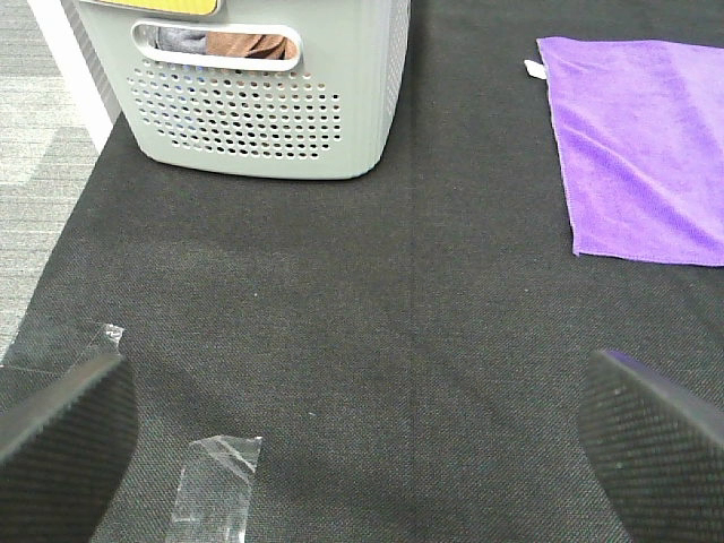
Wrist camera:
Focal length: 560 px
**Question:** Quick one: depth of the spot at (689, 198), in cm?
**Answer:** 49.5

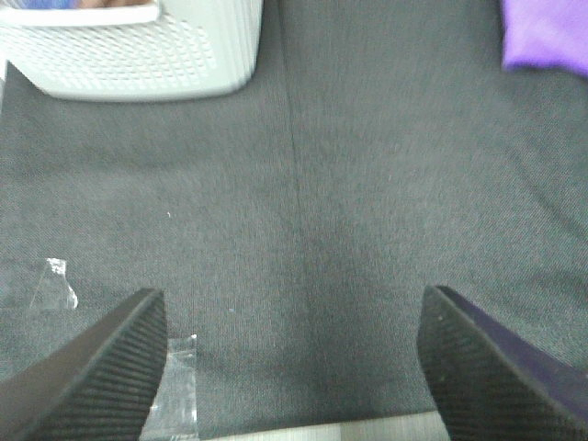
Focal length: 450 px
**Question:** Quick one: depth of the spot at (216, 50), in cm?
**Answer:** 39.7

